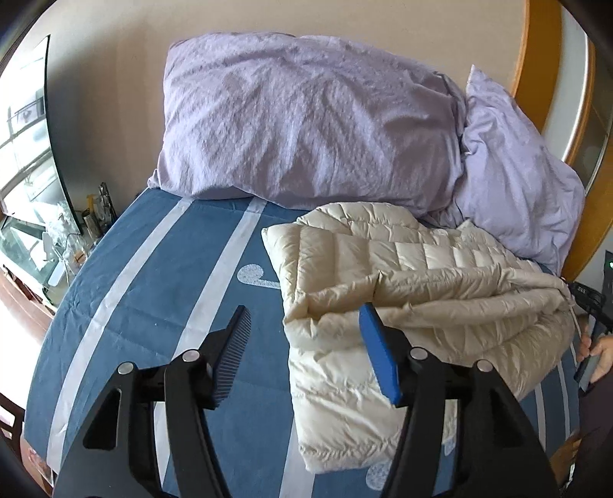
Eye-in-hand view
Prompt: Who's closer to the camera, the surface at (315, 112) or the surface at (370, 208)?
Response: The surface at (315, 112)

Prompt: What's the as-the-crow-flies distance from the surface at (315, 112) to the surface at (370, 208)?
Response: Around 17.3 centimetres

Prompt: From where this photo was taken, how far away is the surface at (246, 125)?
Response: Around 31.6 centimetres

